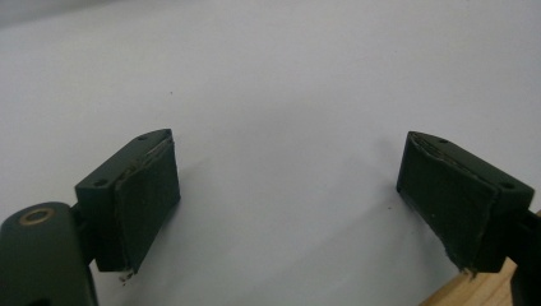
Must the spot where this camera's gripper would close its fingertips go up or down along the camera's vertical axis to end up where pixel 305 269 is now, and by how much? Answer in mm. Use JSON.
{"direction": "down", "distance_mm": 30}

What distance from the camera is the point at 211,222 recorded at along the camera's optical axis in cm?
9.4

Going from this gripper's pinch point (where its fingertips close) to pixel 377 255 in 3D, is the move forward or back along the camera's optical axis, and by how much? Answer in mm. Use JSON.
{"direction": "back", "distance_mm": 23}

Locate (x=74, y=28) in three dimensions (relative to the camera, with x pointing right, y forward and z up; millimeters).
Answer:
(-110, 155, 70)

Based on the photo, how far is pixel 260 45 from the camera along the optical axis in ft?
0.490

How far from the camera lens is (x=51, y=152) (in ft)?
0.356

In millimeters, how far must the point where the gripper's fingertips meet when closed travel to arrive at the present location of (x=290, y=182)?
11

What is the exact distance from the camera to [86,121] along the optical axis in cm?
11.7

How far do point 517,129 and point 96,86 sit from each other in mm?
192

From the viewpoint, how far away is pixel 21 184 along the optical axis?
0.101 metres

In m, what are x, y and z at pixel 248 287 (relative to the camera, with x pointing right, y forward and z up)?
(-0.006, 0.083, -0.041)

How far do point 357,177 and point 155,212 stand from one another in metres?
0.072

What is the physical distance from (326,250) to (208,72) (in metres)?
0.098

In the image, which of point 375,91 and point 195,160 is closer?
point 195,160

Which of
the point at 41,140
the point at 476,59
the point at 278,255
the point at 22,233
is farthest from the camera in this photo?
the point at 476,59

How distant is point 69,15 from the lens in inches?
6.36

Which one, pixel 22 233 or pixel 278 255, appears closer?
pixel 22 233

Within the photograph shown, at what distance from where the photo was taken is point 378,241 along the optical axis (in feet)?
0.301

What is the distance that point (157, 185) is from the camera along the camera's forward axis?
3.02 inches

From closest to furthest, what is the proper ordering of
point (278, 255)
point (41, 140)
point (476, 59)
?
1. point (278, 255)
2. point (41, 140)
3. point (476, 59)

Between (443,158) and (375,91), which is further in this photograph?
(375,91)

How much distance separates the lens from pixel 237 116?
12.1 cm

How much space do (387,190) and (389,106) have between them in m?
0.044

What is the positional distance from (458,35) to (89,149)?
20.0 cm

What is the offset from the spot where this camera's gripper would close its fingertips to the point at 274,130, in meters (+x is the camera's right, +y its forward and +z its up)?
(-0.008, 0.004, 0.016)

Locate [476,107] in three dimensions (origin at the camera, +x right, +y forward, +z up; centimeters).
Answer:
(9.6, 12.7, 2.1)

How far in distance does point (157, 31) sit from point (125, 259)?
134 mm
